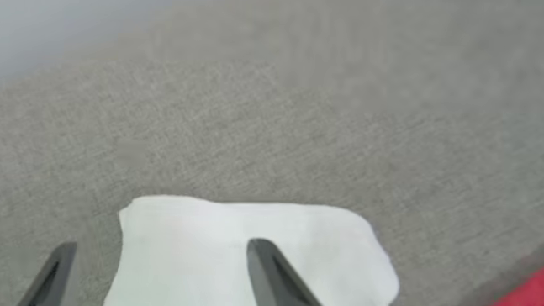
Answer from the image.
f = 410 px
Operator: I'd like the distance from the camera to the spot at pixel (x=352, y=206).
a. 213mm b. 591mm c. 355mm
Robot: a.
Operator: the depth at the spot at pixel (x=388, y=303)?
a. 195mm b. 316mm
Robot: a.
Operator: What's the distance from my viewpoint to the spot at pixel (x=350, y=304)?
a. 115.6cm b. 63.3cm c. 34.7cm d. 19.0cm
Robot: d.
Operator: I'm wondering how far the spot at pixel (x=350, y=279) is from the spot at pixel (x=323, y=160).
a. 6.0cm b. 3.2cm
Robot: a.
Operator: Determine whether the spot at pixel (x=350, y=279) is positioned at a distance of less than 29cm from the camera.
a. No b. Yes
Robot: b.
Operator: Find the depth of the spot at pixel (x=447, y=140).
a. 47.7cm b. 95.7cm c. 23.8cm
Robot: c.
